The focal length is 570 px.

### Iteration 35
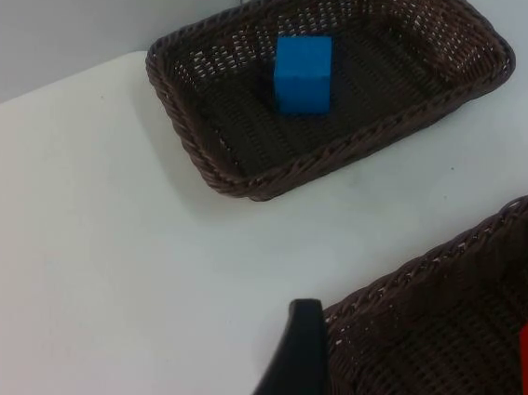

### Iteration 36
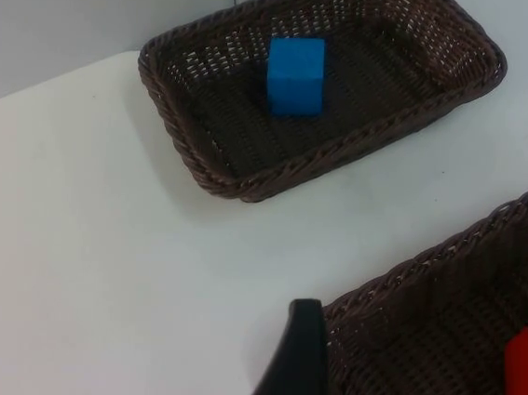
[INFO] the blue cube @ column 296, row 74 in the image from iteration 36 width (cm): 4.9
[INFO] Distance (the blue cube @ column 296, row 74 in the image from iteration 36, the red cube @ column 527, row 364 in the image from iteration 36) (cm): 28.3
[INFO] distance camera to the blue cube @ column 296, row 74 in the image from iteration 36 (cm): 49.4
